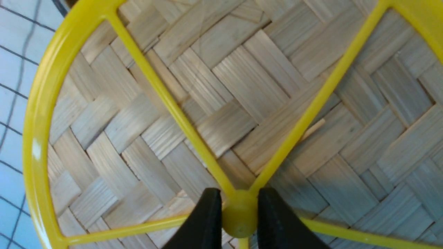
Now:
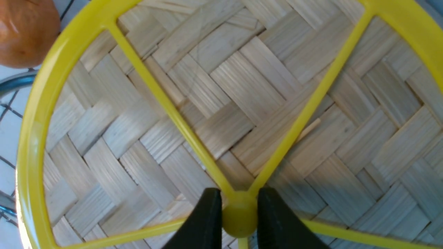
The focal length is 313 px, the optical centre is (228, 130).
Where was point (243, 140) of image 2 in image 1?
moved
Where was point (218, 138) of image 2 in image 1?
moved
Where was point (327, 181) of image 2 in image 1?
moved
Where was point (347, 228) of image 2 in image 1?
moved
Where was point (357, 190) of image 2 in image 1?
moved
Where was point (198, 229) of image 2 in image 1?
on the gripper
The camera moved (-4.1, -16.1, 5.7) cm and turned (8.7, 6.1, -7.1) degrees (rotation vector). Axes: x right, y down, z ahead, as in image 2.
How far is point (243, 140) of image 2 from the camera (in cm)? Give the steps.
In image 1: it moved, so can't triangulate
Depth by eye: about 14.4 cm
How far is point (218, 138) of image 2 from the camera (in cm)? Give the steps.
In image 1: it moved, so can't triangulate
Depth by eye: about 14.5 cm
